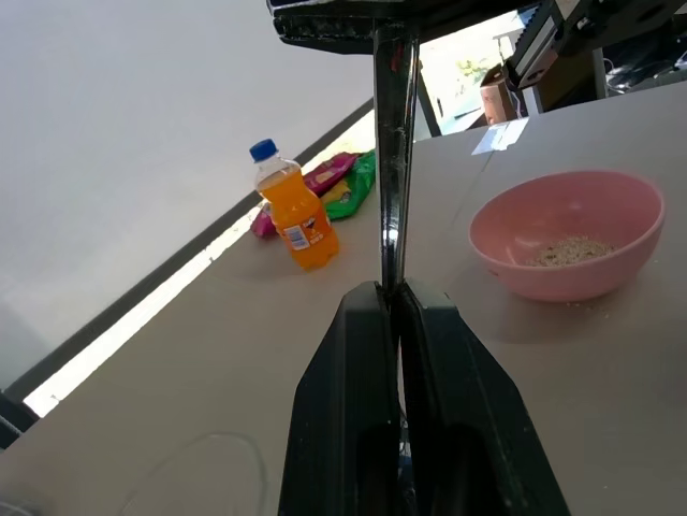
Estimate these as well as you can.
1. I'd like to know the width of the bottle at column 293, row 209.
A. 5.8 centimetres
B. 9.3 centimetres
A
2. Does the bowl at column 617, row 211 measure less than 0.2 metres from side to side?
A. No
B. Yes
B
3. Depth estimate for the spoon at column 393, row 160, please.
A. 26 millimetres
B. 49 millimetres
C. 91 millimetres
C
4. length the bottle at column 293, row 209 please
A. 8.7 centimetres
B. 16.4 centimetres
B
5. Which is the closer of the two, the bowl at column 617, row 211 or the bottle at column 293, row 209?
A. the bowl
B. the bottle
A
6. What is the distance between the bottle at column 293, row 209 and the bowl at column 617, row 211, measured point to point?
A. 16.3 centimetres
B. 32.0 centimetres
B
